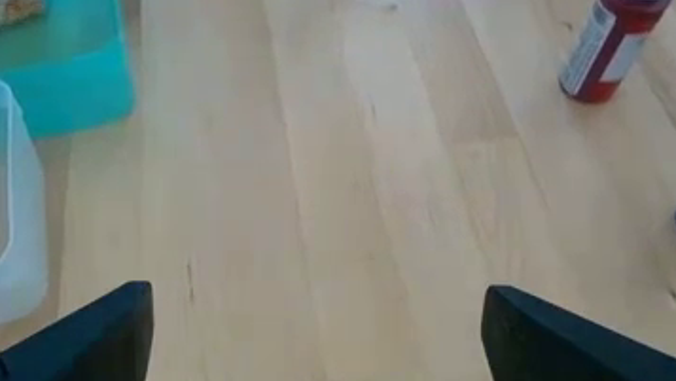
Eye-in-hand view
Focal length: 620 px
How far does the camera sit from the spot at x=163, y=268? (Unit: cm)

Approximately 33.6 cm.

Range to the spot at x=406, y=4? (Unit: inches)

Approximately 18.0 in.

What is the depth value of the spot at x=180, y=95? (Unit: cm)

Approximately 40.5 cm.

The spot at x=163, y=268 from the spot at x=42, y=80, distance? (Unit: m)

Approximately 0.132 m.

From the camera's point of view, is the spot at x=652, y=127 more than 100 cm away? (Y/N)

N.

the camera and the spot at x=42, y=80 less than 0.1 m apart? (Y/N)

N.

